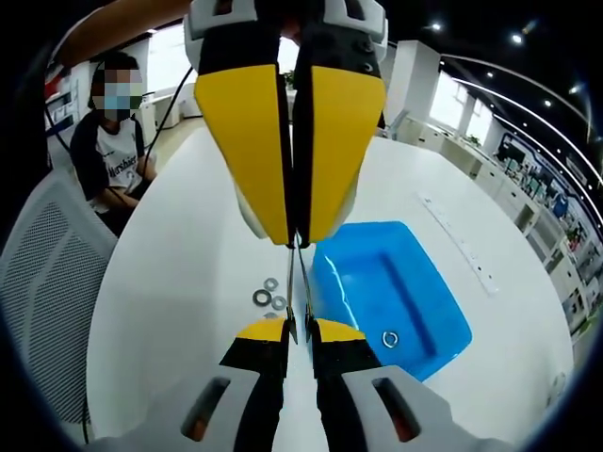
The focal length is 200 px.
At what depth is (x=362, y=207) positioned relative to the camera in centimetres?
33.1

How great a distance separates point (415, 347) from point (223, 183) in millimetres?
376

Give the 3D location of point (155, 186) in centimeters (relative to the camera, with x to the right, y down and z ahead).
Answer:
(-28.6, -8.6, 30.4)

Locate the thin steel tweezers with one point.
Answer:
(290,284)

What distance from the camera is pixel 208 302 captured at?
0.573 feet

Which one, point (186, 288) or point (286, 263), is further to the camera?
point (286, 263)

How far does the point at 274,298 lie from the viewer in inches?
7.56

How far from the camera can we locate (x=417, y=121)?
2835 millimetres

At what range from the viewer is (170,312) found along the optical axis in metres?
0.156

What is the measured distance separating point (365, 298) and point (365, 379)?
15.7 cm

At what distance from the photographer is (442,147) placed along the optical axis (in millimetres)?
2150

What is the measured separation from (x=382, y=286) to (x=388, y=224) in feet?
0.242

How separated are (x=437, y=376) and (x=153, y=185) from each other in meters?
0.535

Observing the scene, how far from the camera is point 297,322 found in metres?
0.175

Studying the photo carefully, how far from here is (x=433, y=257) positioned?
0.264m

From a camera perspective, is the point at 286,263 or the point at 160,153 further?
the point at 160,153

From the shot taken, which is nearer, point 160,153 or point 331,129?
point 331,129

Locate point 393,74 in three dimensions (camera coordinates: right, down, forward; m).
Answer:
(1.880, -3.264, 2.892)
